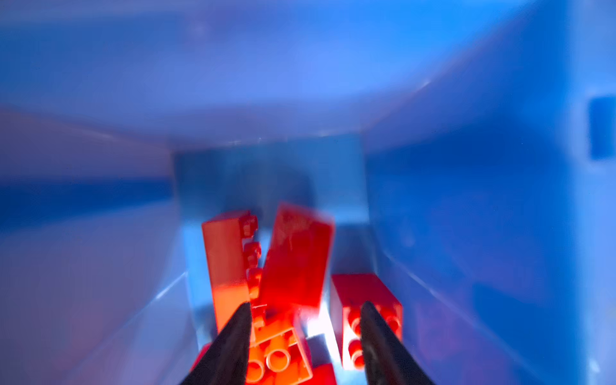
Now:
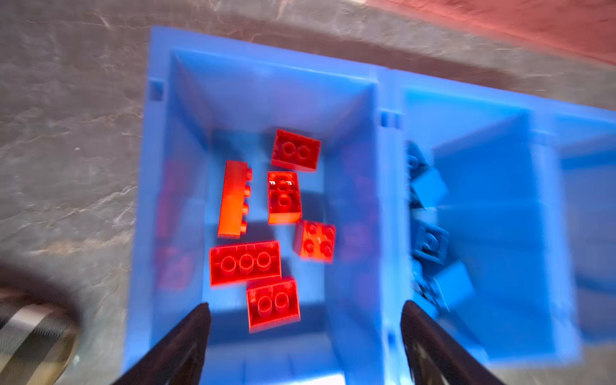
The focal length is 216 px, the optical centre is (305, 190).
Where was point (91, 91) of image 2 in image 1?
out of view
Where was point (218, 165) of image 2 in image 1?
[195, 212]
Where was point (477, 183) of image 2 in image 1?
out of view
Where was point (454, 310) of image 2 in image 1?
out of view
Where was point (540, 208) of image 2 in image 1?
out of view
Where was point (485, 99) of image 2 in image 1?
out of view
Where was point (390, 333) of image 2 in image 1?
out of view
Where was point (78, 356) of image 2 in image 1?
out of view
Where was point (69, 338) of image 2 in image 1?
out of view
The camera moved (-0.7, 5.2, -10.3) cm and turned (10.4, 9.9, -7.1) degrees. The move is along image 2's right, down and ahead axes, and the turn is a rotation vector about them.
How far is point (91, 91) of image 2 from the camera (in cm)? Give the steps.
Match in image 1: out of view, so can't triangulate
Estimated depth: about 20.9 cm
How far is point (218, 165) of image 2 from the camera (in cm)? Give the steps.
Match in image 1: (195, 212)
Lens distortion: small
Without the rotation = (195, 212) rotated by (-10.4, -9.9, 7.1) degrees = (133, 239)
Disparity in x = 133 - 218 = -85 px
Pixels from centre = 133 - 305 = -172 px
Depth = (focal length * move right - pixels from centre * move ahead) / disparity = (216 * (-0.7) - (-172) * (-10.3)) / (-85) = (-151.2 - 1771.6) / (-85) = -1922.8 / (-85) = 22.6 cm
